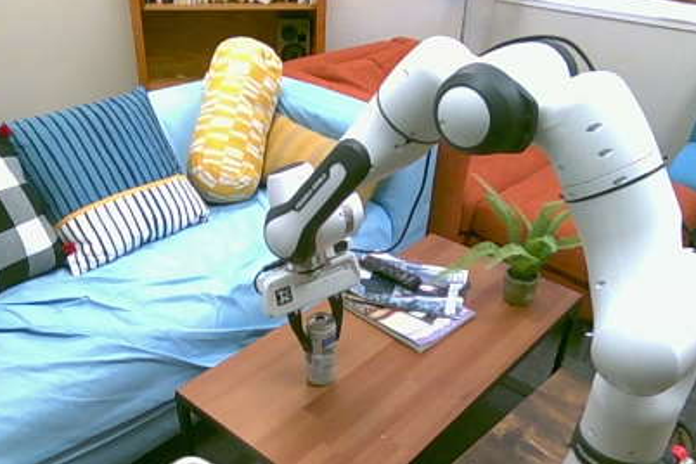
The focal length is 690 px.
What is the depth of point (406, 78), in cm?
87.8
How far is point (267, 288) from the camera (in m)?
1.212
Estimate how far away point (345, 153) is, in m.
0.945
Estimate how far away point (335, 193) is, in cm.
97.8
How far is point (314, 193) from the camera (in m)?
0.999
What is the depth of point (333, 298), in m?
1.291
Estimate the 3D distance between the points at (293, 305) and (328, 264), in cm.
9.8
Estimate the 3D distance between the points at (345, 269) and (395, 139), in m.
0.388
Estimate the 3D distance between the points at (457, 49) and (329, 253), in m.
0.461
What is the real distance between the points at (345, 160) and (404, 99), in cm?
11.5
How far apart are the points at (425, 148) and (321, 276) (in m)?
0.383
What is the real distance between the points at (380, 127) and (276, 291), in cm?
39.6
